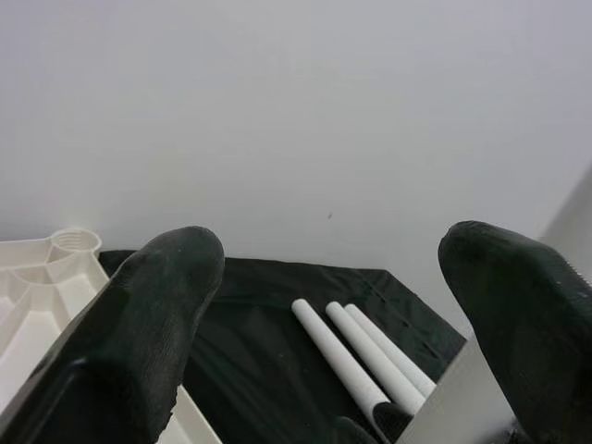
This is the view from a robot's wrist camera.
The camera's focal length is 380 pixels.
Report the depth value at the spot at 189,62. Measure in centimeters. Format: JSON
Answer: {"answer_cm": 44.7}
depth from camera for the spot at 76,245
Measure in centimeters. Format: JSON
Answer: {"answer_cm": 45.5}
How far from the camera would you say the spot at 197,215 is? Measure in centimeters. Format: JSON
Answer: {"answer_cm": 53.7}
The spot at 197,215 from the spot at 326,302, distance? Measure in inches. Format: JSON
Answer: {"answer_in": 10.5}
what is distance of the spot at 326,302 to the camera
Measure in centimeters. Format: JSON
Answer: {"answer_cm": 64.9}
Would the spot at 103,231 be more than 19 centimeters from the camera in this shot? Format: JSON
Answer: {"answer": true}
